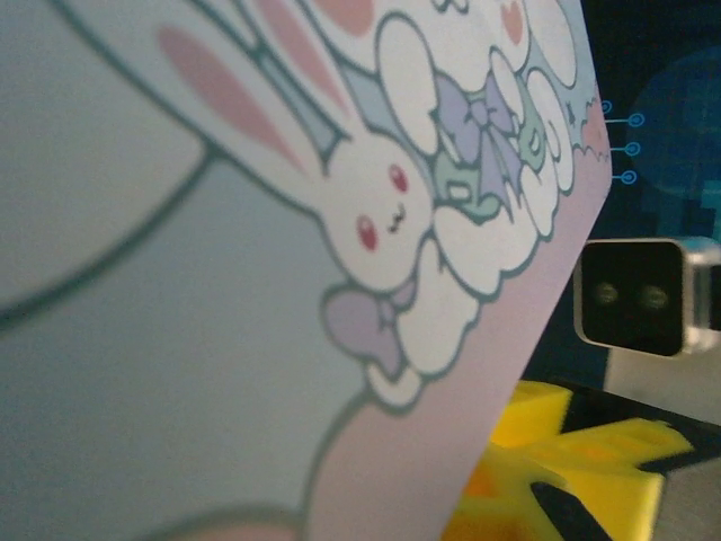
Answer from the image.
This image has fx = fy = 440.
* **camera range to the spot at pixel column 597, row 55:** 58.3 centimetres
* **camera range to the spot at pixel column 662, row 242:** 15.3 centimetres
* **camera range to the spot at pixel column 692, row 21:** 53.2 centimetres
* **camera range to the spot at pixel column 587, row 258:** 17.7 centimetres
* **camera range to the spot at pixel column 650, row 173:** 56.2 centimetres
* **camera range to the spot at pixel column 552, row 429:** 14.9 centimetres
